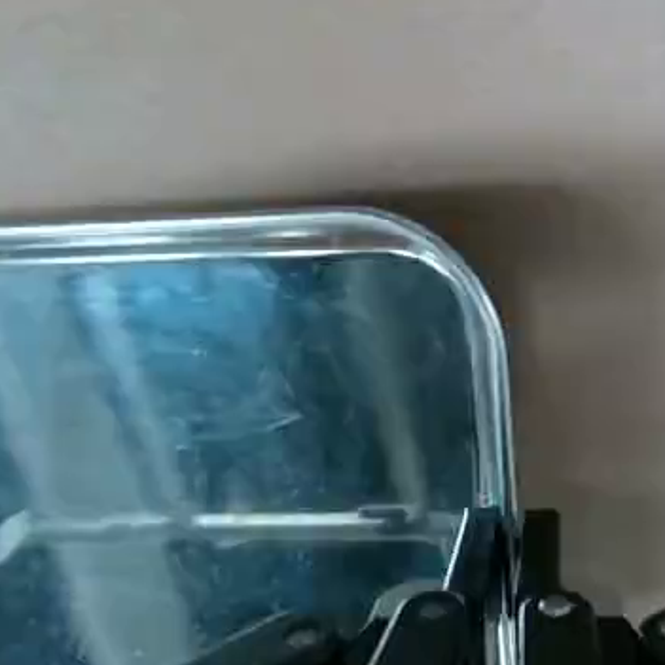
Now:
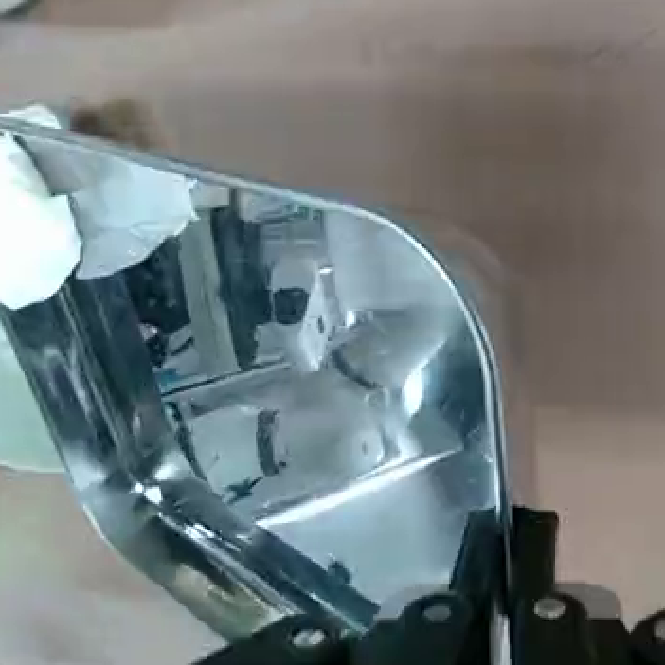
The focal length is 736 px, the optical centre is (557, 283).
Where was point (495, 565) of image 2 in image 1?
on the gripper
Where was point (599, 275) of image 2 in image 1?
out of view
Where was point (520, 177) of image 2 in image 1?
out of view
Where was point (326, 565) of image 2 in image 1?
out of view
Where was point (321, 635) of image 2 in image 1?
on the gripper
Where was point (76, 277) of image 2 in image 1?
out of view
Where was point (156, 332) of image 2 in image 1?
out of view
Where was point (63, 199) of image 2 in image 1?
out of view
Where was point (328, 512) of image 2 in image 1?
out of view
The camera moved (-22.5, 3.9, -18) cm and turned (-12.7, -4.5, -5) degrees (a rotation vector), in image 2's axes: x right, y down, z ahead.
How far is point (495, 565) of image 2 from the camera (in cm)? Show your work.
In image 1: it moves with the camera, so can't triangulate
Depth by eye ≈ 12.8 cm
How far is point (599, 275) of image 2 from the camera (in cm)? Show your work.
In image 1: out of view, so can't triangulate
Depth by eye ≈ 42.3 cm
